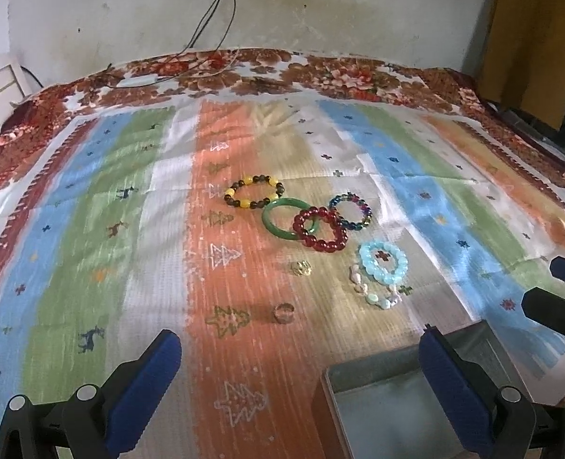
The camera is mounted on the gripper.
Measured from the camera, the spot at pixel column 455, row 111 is 92 centimeters away.
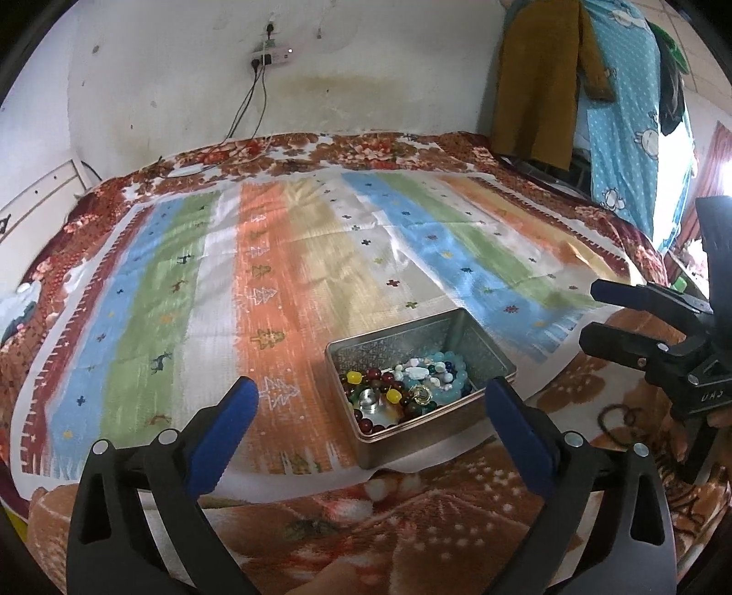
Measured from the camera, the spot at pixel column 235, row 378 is 26 centimeters away.
